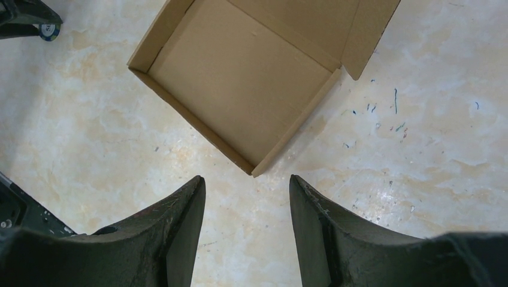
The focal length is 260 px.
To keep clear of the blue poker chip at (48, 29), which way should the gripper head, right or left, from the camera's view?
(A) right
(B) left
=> A
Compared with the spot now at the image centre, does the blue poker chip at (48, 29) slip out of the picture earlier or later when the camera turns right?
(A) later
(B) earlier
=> B
